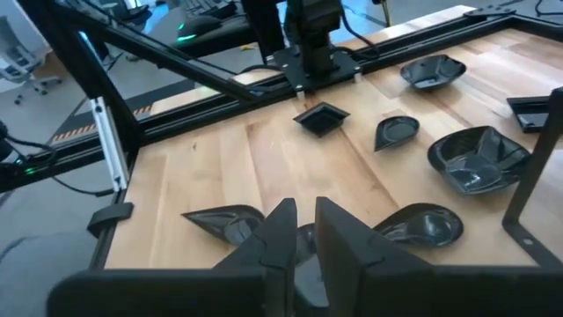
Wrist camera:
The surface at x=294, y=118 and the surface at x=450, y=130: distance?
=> 8.3 in.
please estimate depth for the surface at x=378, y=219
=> 11.4 in.
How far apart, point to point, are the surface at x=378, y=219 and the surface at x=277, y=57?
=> 17.5 in.
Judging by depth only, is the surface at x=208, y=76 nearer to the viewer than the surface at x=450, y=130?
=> No.
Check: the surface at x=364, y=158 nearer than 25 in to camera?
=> Yes.
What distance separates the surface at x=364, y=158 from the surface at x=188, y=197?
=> 9.2 in.
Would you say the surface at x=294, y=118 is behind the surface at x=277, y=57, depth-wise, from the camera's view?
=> No.
